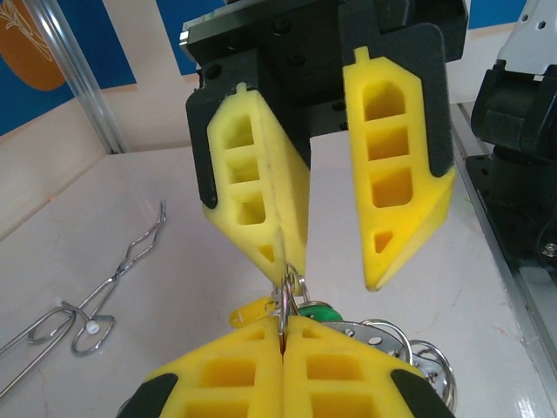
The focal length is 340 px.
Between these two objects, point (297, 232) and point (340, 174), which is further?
point (340, 174)

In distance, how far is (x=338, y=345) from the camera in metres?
0.074

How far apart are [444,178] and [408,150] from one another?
1.2 centimetres

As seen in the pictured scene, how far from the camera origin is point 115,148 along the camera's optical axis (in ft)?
2.725

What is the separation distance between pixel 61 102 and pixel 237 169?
2.583ft

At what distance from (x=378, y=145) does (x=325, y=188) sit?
39.6cm

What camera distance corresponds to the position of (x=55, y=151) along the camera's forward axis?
27.55 inches

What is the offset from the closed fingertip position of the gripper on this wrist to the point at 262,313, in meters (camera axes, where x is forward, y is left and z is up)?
(0.236, 0.018, -0.067)

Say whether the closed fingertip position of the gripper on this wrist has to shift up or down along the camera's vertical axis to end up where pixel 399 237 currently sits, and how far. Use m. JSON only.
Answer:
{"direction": "up", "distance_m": 0.027}

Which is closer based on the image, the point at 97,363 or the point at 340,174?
the point at 97,363

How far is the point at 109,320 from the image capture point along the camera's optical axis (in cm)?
36.3

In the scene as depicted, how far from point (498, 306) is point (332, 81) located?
265 mm

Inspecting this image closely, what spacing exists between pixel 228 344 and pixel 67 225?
0.580 m

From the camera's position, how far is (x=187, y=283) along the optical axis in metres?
0.388

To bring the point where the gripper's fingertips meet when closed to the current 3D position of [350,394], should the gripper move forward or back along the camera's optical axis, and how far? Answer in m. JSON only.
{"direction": "back", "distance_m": 0.035}

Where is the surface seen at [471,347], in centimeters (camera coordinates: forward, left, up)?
(26.6, -15.1, -10.9)

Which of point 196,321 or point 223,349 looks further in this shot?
point 196,321

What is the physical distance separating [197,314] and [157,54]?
57.0cm

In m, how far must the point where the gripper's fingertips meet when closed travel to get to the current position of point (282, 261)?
0.021

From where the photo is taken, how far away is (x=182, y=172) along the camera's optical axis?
2.041 feet

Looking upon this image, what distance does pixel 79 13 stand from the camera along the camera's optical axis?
0.678 meters

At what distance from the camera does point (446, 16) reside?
0.110 m

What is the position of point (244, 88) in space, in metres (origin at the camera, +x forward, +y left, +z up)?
(0.106, 0.011, 0.037)

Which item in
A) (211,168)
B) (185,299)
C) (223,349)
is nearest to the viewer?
(223,349)

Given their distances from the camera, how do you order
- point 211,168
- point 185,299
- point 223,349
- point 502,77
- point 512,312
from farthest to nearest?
point 185,299 > point 502,77 > point 512,312 > point 211,168 > point 223,349

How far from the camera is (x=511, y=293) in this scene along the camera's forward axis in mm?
298

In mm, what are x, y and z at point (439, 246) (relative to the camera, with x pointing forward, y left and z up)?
(356, -168, -40)
